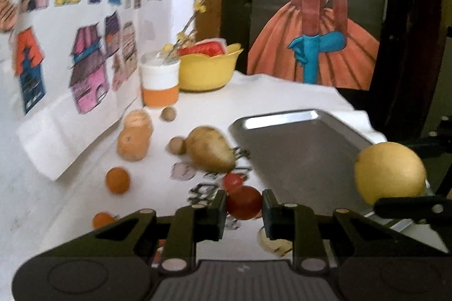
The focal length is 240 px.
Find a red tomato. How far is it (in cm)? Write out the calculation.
Pixel: (231, 181)
Edge pixels: (223, 186), (242, 175)
Span in pixels = sqrt((242 - 223)^2 + (186 - 175)^2) = 22 px
Actual span: about 2.5 cm
Depth = focal length * actual span / span in pixels = 240 * 2.5 / 22 = 27.3 cm
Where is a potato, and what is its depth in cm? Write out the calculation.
Pixel: (208, 149)
Edge pixels: (194, 162), (226, 140)
Span in pixels = sqrt((226 - 194)^2 + (162 - 140)^2) = 39 px
Actual span: about 4.9 cm
Depth = focal length * actual span / span in pixels = 240 * 4.9 / 39 = 30.2 cm
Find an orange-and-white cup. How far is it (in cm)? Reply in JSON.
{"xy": [158, 77], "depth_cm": 43.2}
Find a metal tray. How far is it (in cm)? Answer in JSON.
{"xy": [302, 152], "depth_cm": 35.6}
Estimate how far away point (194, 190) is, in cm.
27.1
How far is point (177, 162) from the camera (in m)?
0.32
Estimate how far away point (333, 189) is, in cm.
28.5
